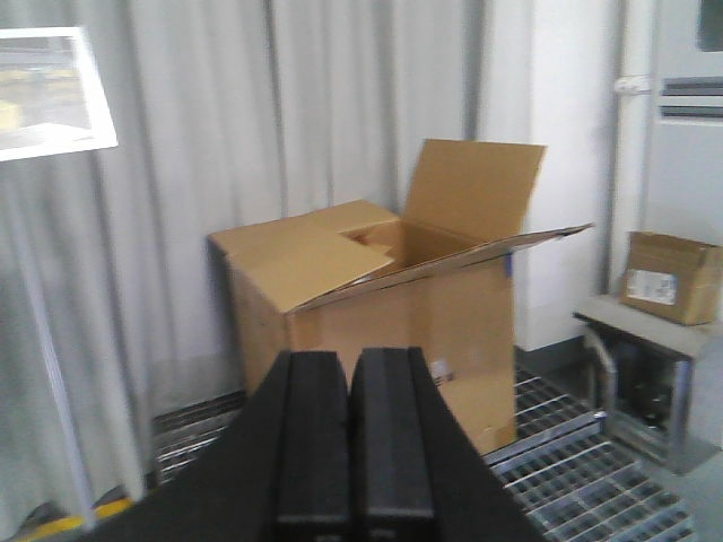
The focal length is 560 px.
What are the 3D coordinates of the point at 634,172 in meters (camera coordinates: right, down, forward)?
(0.822, -0.214, 1.628)

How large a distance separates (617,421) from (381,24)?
1293mm

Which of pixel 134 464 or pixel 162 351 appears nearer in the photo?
pixel 134 464

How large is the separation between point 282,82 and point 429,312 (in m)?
0.774

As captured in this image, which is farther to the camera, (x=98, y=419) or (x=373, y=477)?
(x=98, y=419)

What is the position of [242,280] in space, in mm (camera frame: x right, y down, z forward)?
(-235, 76, 1224)

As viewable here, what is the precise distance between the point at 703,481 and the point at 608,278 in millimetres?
679

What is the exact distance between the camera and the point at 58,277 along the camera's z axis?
4.355ft

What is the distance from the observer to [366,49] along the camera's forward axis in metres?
1.548

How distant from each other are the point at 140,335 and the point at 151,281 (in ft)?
0.478

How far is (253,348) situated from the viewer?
1274 mm

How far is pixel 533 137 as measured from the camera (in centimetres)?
167.7

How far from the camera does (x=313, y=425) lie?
8.6 cm

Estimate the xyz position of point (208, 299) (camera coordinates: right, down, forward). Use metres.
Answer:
(-0.400, 0.152, 1.585)

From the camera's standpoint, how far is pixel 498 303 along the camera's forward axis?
1.162 m

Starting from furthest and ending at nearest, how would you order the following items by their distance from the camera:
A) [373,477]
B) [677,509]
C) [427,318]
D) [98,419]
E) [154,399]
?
1. [154,399]
2. [98,419]
3. [677,509]
4. [427,318]
5. [373,477]

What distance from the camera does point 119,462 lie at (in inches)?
56.68

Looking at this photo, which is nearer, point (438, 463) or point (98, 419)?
point (438, 463)

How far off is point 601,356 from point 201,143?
1.160 m

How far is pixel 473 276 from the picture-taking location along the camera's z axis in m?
1.113

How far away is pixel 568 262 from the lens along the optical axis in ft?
5.977

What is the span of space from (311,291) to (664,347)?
36.74 inches

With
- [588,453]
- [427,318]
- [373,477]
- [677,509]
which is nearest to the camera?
[373,477]
